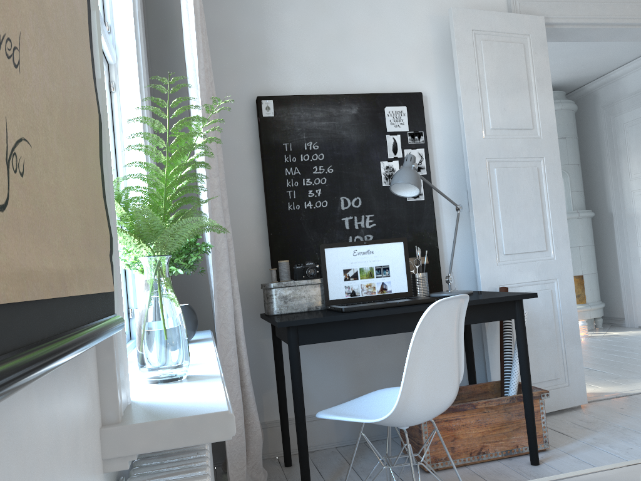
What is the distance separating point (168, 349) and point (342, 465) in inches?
73.2

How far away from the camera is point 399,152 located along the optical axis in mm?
3121

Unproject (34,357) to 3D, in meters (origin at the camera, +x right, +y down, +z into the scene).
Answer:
(-0.19, 0.07, 0.37)

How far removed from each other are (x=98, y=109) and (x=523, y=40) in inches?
123

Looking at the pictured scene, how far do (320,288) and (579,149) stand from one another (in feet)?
17.7

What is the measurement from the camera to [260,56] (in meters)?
3.04

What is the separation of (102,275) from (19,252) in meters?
0.29

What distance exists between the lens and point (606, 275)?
654 cm

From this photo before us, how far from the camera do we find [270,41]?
3058 millimetres

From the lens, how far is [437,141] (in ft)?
10.6

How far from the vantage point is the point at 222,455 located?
9.39 feet

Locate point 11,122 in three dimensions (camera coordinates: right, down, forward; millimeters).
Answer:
(-222, -92, 398)

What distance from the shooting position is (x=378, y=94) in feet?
10.2

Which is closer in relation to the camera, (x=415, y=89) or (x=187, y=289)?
(x=187, y=289)

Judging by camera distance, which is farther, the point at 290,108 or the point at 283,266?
the point at 290,108

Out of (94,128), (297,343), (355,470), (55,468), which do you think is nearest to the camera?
(55,468)

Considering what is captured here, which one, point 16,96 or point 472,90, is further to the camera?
point 472,90

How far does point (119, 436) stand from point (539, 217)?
294 cm

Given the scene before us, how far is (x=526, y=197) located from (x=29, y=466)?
10.3 ft

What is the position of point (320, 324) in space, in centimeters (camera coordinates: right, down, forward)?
(0, 30, 229)

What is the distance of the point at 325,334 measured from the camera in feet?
7.52

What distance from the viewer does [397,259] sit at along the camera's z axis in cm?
274

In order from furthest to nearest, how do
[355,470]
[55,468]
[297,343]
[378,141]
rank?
[378,141] → [355,470] → [297,343] → [55,468]
